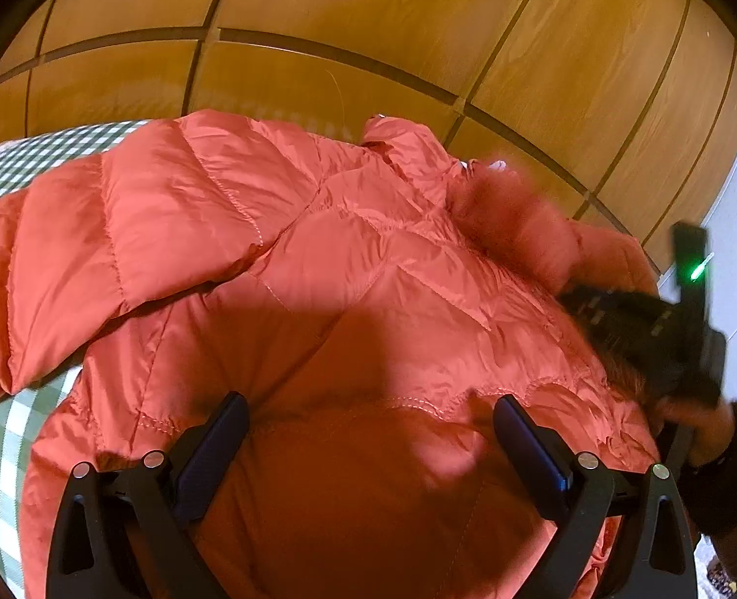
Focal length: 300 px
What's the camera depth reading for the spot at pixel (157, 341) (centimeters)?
9.6 centimetres.
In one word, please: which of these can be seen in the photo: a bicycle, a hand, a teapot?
Hand
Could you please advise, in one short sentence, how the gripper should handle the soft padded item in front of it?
Pinch a fold of the fabric gently and lift slowly so it doesn't snag or tear.
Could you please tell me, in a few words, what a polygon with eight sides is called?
An octagon
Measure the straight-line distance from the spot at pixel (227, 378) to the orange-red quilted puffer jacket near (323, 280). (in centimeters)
6.4 centimetres.
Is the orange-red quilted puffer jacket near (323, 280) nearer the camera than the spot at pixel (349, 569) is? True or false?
False.
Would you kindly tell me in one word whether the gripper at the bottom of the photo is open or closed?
Open
